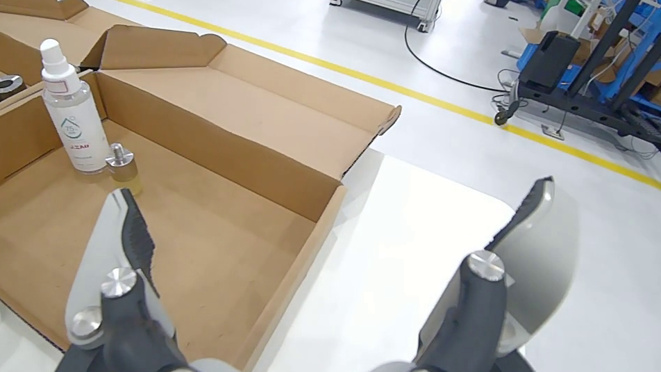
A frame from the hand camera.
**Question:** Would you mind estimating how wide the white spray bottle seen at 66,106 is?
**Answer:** 4.0 centimeters

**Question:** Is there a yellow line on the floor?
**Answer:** Yes, there is.

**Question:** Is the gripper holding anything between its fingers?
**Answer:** No, it's empty.

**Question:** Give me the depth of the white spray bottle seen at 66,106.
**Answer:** 30.0 centimeters

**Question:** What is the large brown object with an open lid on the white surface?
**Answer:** A cardboard box.

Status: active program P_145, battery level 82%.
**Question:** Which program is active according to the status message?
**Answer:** P_145

